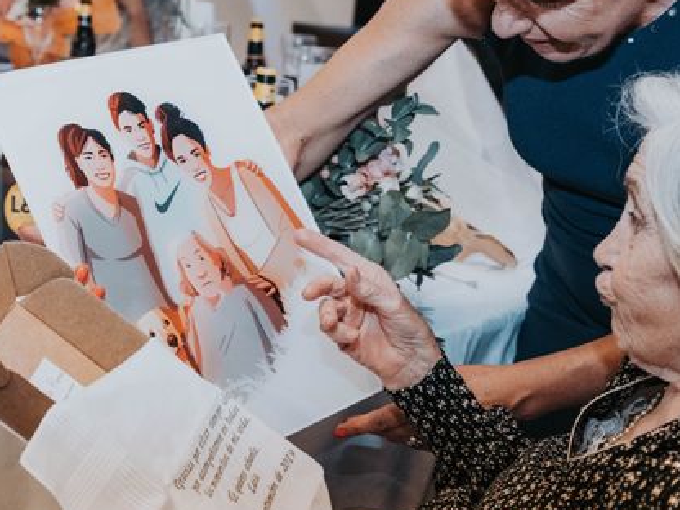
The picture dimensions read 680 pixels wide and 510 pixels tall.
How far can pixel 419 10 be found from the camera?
1.62 metres

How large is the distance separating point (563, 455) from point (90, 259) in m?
0.58

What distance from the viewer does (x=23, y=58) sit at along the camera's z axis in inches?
118

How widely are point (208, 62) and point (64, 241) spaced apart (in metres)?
0.32

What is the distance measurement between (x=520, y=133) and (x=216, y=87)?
48cm

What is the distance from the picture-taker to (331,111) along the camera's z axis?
164 cm

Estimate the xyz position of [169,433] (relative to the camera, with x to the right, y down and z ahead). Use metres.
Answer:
(-0.15, 0.16, 1.02)

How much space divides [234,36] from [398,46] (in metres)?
5.40

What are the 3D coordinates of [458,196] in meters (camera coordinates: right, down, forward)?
(0.24, -0.12, 2.30)

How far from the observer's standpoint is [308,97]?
1.64m

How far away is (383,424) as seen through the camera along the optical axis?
1.52 meters

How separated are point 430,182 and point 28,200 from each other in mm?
612

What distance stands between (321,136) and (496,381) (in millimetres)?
432

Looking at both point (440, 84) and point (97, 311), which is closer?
point (97, 311)

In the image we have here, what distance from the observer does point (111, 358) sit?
1.09m

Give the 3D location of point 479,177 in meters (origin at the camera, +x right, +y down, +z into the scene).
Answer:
(0.29, -0.16, 2.41)

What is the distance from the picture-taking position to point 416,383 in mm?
1382

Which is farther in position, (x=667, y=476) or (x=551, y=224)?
(x=551, y=224)

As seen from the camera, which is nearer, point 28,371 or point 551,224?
point 28,371

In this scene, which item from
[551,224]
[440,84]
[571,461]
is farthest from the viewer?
[440,84]

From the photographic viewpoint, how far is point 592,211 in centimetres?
164

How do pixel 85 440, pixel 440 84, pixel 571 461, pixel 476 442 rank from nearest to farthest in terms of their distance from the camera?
pixel 85 440 < pixel 571 461 < pixel 476 442 < pixel 440 84

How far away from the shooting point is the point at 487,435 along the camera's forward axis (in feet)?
4.52
